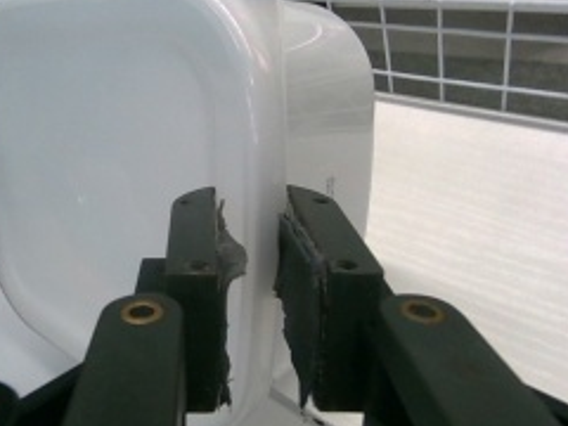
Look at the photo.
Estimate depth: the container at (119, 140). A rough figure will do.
Close to 15 centimetres.
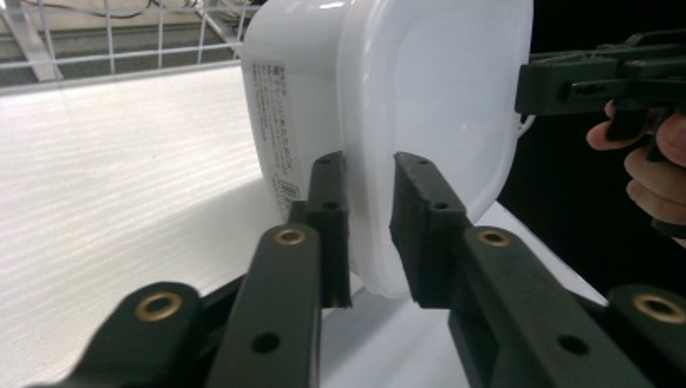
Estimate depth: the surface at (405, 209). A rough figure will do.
Close to 9 centimetres.
